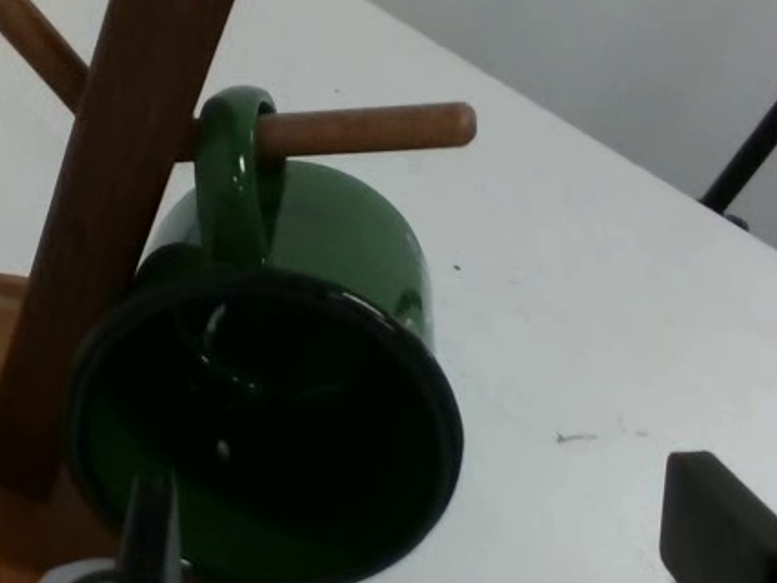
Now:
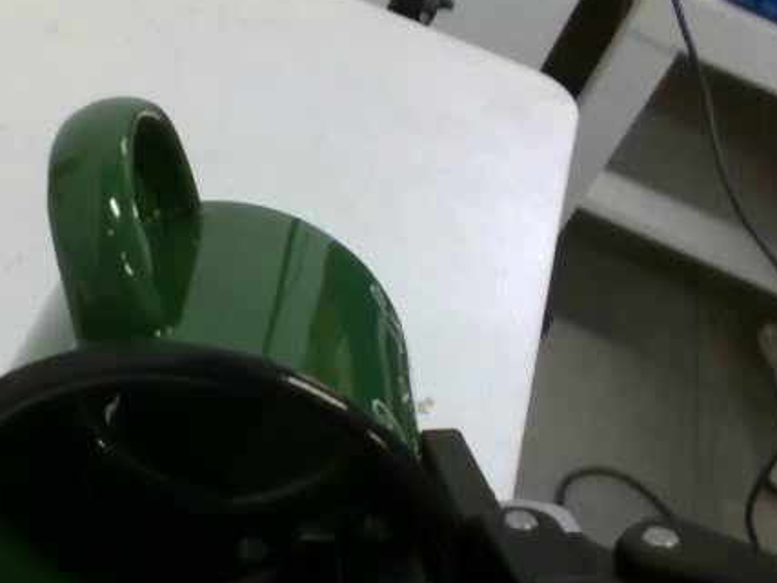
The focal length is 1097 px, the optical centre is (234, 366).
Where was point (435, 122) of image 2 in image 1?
[769, 326]
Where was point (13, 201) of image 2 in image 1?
hidden
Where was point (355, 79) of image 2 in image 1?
[689, 267]
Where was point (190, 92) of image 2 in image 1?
[534, 244]
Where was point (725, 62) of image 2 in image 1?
out of view
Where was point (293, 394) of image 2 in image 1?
moved
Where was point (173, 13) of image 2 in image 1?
[516, 170]
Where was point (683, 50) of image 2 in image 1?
out of view
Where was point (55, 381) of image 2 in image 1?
moved
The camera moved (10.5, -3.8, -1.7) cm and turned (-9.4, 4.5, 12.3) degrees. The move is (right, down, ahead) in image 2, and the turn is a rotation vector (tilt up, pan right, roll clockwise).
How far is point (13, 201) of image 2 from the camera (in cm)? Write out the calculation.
Match in image 1: hidden, so can't triangulate
Estimated depth ≈ 47.9 cm
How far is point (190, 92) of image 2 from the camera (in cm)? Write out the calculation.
Match in image 1: (534, 244)
Lens distortion: small
Corrected for the turn = (534, 244) rotated by (9.4, -4.5, -12.3) degrees = (400, 8)
Shift in x = 400 − 190 = 210 px
Pixels from centre = 400 − 234 = 166 px
Depth = (focal length × move right − pixels from centre × move ahead) / shift = (1097 × 10.5 − 166 × (-1.7)) / 210 = (11518.5 − (-282.2)) / 210 = 11800.7 / 210 = 56.2 cm
